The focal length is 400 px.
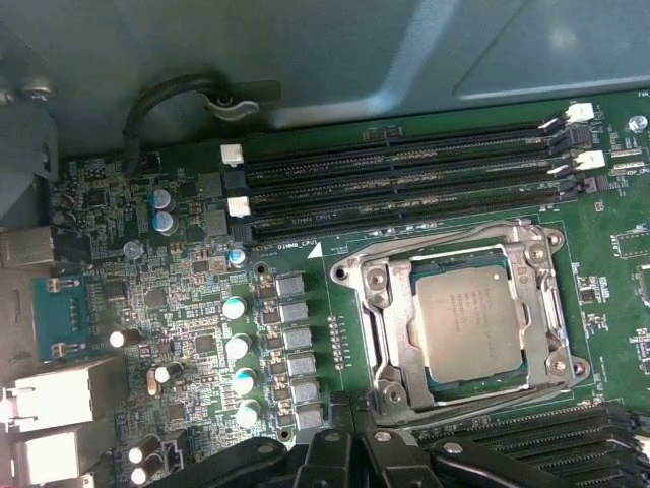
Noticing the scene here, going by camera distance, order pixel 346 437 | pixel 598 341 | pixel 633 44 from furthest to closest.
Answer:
1. pixel 598 341
2. pixel 633 44
3. pixel 346 437

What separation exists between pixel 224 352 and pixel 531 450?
130 millimetres

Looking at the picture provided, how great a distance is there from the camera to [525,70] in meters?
0.154

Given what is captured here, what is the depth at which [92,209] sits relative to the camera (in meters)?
0.162

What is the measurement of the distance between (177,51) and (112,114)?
4.1cm

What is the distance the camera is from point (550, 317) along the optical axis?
165mm

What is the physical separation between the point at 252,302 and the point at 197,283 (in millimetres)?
23

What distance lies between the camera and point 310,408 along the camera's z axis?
15.5 cm

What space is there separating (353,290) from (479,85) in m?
0.098

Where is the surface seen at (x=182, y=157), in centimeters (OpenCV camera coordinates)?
(-6.0, -3.8, 16.7)

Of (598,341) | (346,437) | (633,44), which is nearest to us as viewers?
(346,437)

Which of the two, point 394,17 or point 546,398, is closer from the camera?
point 394,17

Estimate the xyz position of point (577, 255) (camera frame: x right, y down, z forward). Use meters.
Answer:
(0.111, 0.003, 0.175)

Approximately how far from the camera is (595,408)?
0.545 ft

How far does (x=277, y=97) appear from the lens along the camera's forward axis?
153 mm

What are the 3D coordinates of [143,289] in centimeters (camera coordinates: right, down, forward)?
(-7.3, 1.6, 16.1)

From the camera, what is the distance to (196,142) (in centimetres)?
16.9

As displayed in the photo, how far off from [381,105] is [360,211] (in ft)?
0.151

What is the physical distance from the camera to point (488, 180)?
17.2 cm

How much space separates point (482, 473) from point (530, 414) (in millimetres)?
91

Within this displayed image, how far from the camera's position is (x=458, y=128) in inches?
6.92

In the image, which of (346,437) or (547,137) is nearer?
(346,437)

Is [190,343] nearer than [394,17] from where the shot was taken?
No
